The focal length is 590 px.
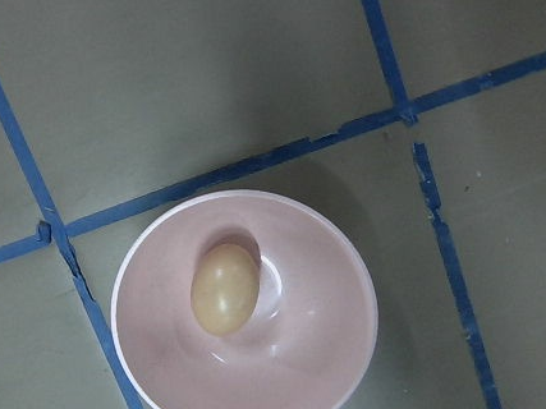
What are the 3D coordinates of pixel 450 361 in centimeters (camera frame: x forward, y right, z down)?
(41.0, 12.4, 10.9)

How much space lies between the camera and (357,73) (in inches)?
14.93

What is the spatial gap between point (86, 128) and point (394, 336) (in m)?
0.249

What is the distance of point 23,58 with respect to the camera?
37.2 cm

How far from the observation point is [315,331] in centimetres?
38.7

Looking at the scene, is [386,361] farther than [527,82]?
Yes

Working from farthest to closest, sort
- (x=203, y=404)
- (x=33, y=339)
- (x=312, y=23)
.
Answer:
(x=33, y=339), (x=312, y=23), (x=203, y=404)

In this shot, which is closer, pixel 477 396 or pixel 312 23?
pixel 312 23

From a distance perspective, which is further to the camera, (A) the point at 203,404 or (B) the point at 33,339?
(B) the point at 33,339

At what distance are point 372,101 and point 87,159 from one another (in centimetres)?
18.7

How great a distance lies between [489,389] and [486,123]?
0.606ft

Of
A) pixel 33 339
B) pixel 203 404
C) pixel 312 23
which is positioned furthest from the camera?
pixel 33 339

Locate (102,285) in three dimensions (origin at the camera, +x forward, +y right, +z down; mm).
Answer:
(396, -116, 55)

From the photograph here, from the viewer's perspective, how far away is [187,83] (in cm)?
37.7

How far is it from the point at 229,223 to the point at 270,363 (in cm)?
9.7

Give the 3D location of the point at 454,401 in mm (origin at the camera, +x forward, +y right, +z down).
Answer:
(415, 129, 140)

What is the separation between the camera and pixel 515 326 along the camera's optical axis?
40.7cm

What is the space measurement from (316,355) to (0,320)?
0.217m

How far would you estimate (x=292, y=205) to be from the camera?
13.27 inches

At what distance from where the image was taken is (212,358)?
1.255 ft

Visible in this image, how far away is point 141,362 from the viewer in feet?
1.114

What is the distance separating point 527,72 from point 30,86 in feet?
1.027

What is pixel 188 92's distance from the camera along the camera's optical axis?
0.378 m
